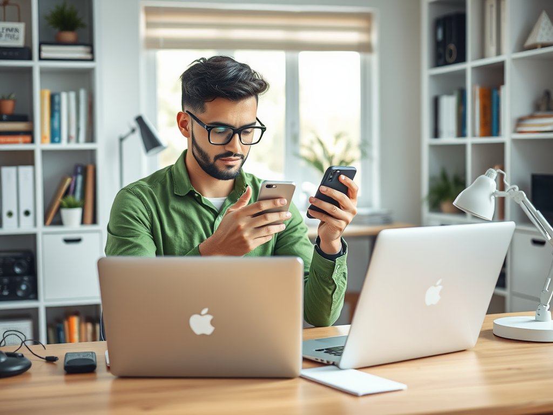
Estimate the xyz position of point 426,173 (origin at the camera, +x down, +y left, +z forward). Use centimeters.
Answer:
(-22, -95, 395)

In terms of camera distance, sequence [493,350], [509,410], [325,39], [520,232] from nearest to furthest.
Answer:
1. [509,410]
2. [493,350]
3. [520,232]
4. [325,39]

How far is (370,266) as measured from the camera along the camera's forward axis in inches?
47.6

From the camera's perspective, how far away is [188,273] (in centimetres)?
115

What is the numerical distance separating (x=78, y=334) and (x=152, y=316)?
234cm

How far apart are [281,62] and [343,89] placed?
1.48 feet

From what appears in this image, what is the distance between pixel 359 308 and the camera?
1219 mm

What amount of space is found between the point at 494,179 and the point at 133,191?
1027 mm

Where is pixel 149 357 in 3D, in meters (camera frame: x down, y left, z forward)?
(0.29, 0.25, 1.20)

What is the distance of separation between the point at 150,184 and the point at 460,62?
2.46 meters

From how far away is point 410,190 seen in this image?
4.17 meters

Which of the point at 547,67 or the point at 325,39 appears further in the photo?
the point at 325,39

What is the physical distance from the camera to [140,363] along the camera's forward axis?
1.21 metres

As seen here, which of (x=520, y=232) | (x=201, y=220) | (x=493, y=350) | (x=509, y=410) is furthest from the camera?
(x=520, y=232)

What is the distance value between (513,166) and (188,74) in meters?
2.02

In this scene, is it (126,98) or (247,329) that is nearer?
(247,329)

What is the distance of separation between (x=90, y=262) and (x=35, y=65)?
1033 millimetres

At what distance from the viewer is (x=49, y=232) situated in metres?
3.19

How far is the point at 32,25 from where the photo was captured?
3.20 meters

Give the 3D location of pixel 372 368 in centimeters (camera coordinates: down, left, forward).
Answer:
(33, -20, 129)

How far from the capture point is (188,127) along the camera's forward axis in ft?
6.34

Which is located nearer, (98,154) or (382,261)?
(382,261)

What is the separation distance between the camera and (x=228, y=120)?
180 cm
